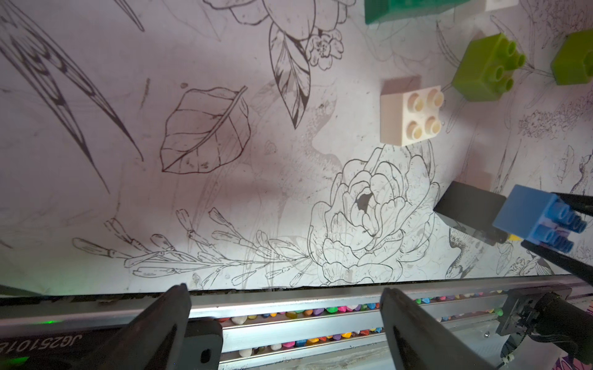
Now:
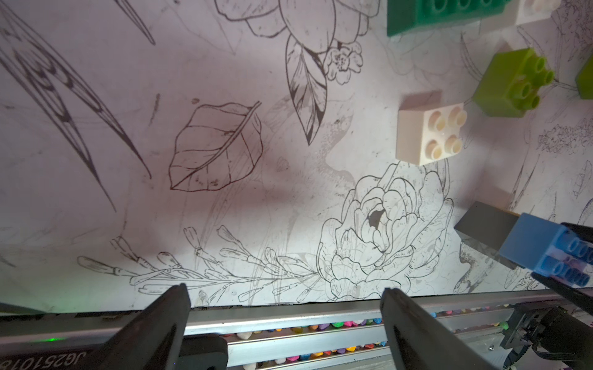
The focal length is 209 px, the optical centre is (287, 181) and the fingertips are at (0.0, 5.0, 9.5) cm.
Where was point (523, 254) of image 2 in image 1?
[516, 224]
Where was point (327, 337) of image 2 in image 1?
[322, 322]
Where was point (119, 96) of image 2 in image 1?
[110, 81]
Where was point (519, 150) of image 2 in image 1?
[501, 135]
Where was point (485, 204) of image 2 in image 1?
[471, 186]
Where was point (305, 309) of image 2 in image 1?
[299, 294]
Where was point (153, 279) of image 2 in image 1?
[147, 261]
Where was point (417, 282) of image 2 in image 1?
[409, 267]
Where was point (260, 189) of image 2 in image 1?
[249, 172]
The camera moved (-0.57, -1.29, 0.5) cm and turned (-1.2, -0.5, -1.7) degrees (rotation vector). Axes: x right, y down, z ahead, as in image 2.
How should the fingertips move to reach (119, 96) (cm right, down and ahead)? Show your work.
Same point in image 1: (110, 81)
Lens distortion: small
Corrected for the turn = (110, 81) rotated by (1.2, 0.5, 1.7) degrees = (114, 71)
Parallax in y = 71 − 96 = -25 px
Pixels from centre = 71 − 181 = -110 px
Depth = (focal length × move down − pixels from centre × move ahead) ÷ parallax = (209 × (-1.29) − (-110) × 0.5) ÷ (-25) = (-269.61 − (-55)) ÷ (-25) = -214.61 ÷ (-25) = 8.6 cm
Right of the camera ≈ -7.0 cm
Down from the camera ≈ -3.3 cm
From the fingertips = (right, down, depth) − fingertips = (-7.0, -3.3, 8.6) − (0.0, 5.0, 9.5) = (-7.0, -8.3, -0.9) cm
Would closing now pinch that exact spot? no
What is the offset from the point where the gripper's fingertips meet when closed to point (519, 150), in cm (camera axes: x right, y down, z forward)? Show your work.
Same point in image 1: (501, 135)
Lens distortion: small, but non-square pixels can throw off triangulation
Depth ≈ 19.2 cm
Right of the camera ≈ 21.5 cm
Down from the camera ≈ -2.7 cm
From the fingertips = (right, down, depth) − fingertips = (21.5, -2.7, 19.2) − (0.0, 5.0, 9.5) = (21.5, -7.7, 9.7) cm
Would closing now pinch that exact spot? no
